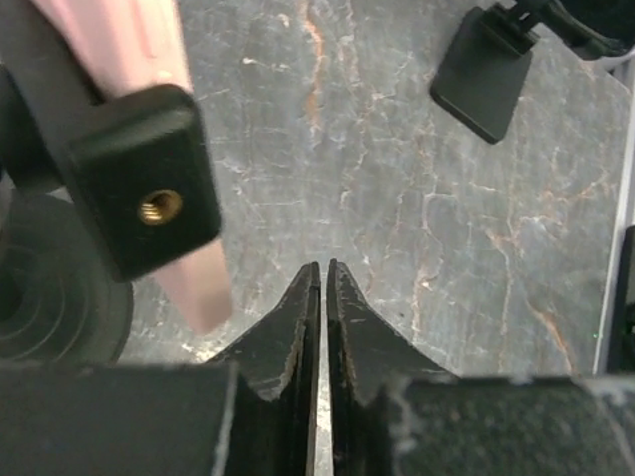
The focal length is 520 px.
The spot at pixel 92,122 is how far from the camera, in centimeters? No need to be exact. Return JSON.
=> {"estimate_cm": 8}
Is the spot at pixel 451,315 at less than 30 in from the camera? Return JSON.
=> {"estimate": true}
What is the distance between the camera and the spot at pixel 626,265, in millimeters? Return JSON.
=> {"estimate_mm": 419}
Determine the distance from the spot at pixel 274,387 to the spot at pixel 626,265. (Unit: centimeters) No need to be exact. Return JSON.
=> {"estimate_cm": 43}
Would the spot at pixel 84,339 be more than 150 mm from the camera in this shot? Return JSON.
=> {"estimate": true}
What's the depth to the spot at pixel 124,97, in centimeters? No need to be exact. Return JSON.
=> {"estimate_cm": 9}
